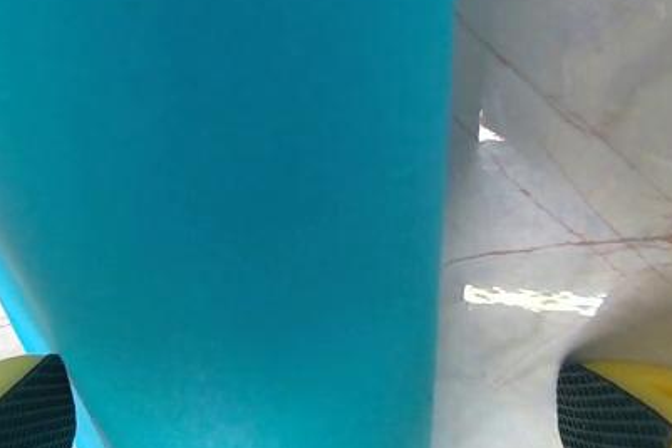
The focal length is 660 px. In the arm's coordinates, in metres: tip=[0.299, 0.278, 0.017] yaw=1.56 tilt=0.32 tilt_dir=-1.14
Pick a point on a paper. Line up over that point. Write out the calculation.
Paper: at (168, 69)
Spot straight below the gripper: (321, 386)
Offset right in the picture ≈ -0.017 m
Offset up in the picture ≈ 0.048 m
Picture right, in the arm's axes = (cos(yaw), sin(yaw)) = (cos(1.56), sin(1.56)) = (0.011, 1.000)
Picture up, in the arm's axes = (-sin(yaw), cos(yaw)) = (-1.000, 0.011)
Move = offset right × picture right + offset up × picture up = -0.017 × (0.011, 1.000) + 0.048 × (-1.000, 0.011) = (-0.048, -0.016) m
Target = tip + move = (0.299, 0.278) + (-0.048, -0.016) = (0.251, 0.262) m
Distance to move = √((-0.048)² + (-0.016)²) = 0.051 m
Lined up to begin with (within 0.02 m)? 0.051 ≥ 0.02, so no
